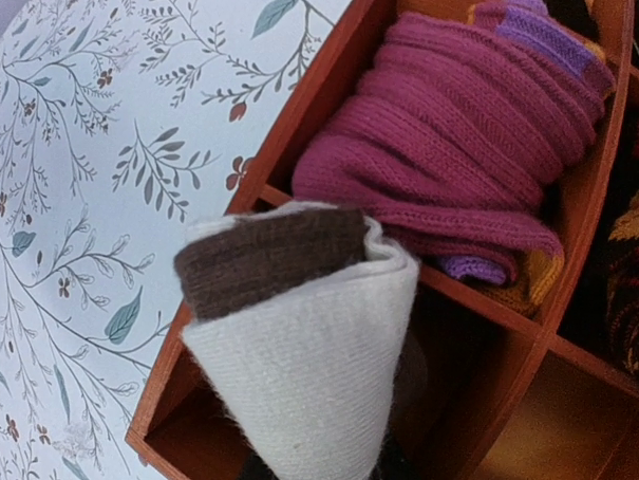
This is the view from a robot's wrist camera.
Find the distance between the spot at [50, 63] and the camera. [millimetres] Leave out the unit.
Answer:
204
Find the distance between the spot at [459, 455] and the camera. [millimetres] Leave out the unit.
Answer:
78
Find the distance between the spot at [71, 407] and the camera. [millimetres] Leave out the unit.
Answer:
156
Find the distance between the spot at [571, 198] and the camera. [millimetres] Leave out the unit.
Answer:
84
